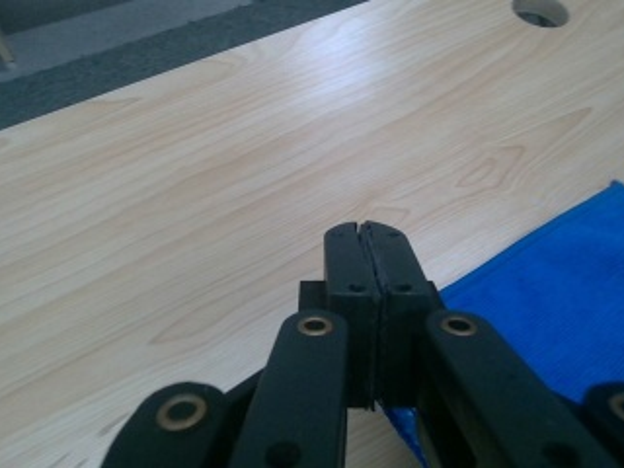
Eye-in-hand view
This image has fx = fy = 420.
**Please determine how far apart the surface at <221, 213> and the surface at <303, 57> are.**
About 0.149 metres apart.

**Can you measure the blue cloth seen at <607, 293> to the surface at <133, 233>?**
Just about 0.262 metres.

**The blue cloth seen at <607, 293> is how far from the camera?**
The blue cloth seen at <607, 293> sits about 0.224 metres away.

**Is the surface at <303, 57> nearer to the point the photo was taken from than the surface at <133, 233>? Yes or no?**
no

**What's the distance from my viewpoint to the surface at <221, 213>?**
It's 0.246 metres away.

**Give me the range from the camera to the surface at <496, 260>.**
Close to 0.234 metres.

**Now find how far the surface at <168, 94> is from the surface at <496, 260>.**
0.239 metres or so.

